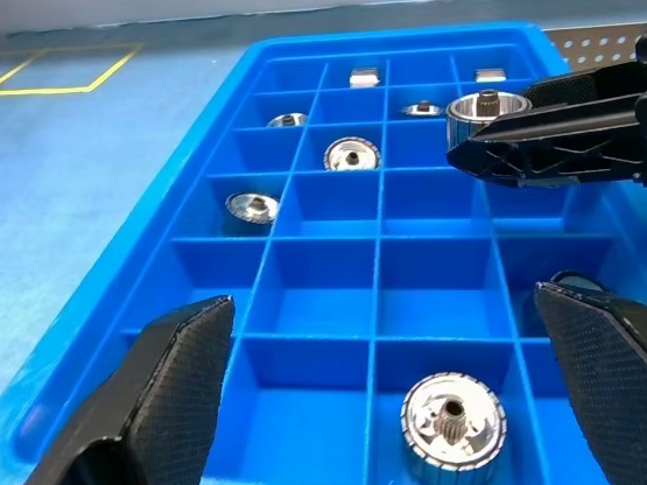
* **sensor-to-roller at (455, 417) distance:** 156 mm
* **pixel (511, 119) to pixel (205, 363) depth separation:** 91 mm
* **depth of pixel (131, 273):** 198 mm
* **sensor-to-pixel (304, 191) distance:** 265 mm
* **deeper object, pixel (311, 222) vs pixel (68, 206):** Pixel (68, 206)
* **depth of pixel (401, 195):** 257 mm
